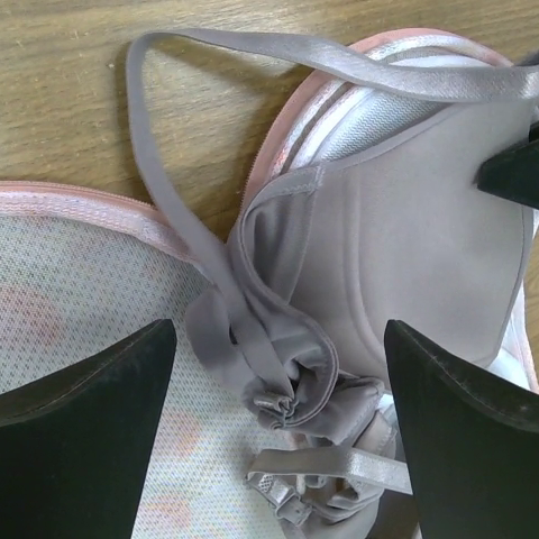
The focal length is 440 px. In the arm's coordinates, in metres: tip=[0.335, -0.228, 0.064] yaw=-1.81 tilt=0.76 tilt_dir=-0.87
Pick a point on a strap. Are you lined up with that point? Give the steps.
Strap: at (353, 465)
Spot straight below the gripper: (257, 314)
Gap right in the picture ≈ 0.025 m
Gap up in the picture ≈ -0.058 m
Picture right, in the arm's axes = (cos(yaw), sin(yaw)) = (cos(-1.81), sin(-1.81)) = (-0.237, -0.972)
Picture up, in the arm's axes = (-sin(yaw), cos(yaw)) = (0.972, -0.237)
Move = gap right · picture right + gap up · picture up = 0.025 · (-0.237, -0.972) + (-0.058) · (0.972, -0.237) = (-0.062, -0.011) m
Goal = tip + move = (0.335, -0.228) + (-0.062, -0.011) = (0.273, -0.239) m
Length of the move = √((-0.062)² + (-0.011)²) = 0.063 m
Lined up (within 0.02 m)? 0.063 ≥ 0.02, so no
